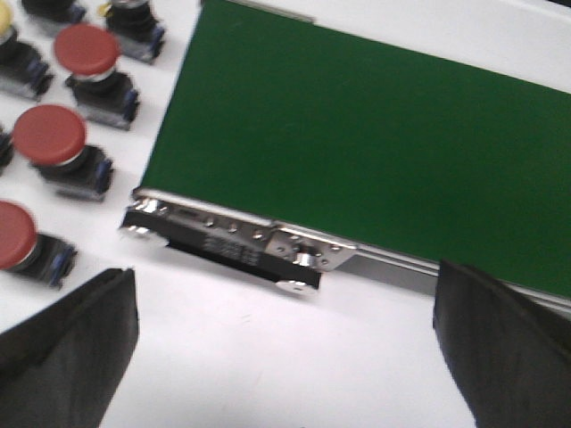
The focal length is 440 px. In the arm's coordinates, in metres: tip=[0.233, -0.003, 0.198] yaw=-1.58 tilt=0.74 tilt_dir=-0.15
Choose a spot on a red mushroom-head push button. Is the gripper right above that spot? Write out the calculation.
Red mushroom-head push button: pixel (19, 235)
Where the gripper would land: (237, 347)
Error right in the image ≈ -0.117 m
Error up in the image ≈ 0.048 m
Image right, in the arm's axes = (cos(yaw), sin(yaw)) = (cos(-1.58), sin(-1.58)) = (-0.009, -1.000)
Image up, in the arm's axes = (-sin(yaw), cos(yaw)) = (1.000, -0.009)
Move = error right × image right + error up × image up = -0.117 × (-0.009, -1.000) + 0.048 × (1.000, -0.009) = (0.049, 0.117) m
New position = tip + move = (0.233, -0.003) + (0.049, 0.117) = (0.282, 0.114) m
Length of the move = √(0.049² + 0.117²) = 0.127 m
Lined up (within 0.02 m)? 0.127 ≥ 0.02, so no
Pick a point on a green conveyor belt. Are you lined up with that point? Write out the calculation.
Green conveyor belt: pixel (385, 146)
Where the gripper would land: (237, 347)
Error right in the image ≈ 0.083 m
Error up in the image ≈ 0.122 m
Image right, in the arm's axes = (cos(yaw), sin(yaw)) = (cos(-1.58), sin(-1.58)) = (-0.009, -1.000)
Image up, in the arm's axes = (-sin(yaw), cos(yaw)) = (1.000, -0.009)
Move = error right × image right + error up × image up = 0.083 × (-0.009, -1.000) + 0.122 × (1.000, -0.009) = (0.121, -0.084) m
New position = tip + move = (0.233, -0.003) + (0.121, -0.084) = (0.354, -0.087) m
Length of the move = √(0.121² + (-0.084)²) = 0.147 m
Lined up (within 0.02 m)? 0.147 ≥ 0.02, so no
